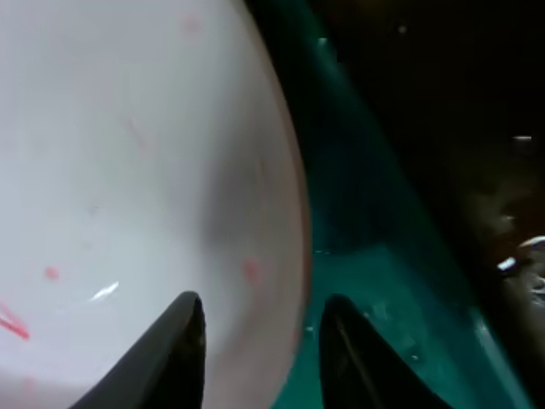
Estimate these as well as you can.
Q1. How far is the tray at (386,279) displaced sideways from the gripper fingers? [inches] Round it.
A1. For the tray at (386,279): 1in right.

